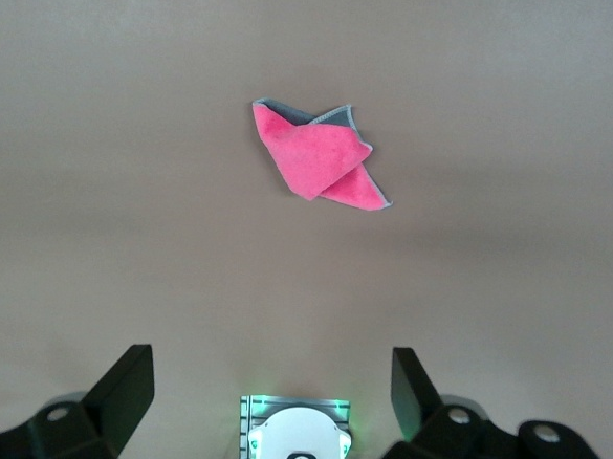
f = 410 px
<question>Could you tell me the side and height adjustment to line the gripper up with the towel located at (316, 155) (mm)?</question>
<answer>32 mm to the right, then 86 mm up</answer>
